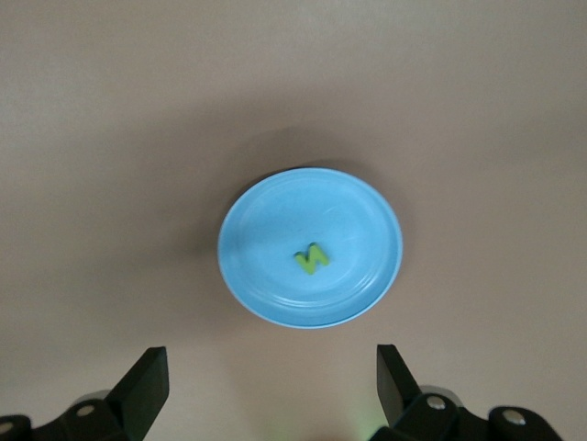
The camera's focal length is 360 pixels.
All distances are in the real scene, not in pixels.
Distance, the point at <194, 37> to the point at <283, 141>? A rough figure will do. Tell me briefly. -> Roughly 12 cm.
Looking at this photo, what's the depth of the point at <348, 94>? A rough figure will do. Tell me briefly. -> 34 cm from the camera.
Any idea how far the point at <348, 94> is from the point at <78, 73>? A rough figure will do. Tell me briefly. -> roughly 26 cm
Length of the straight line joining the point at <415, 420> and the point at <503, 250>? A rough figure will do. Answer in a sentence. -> The distance is about 37 cm.
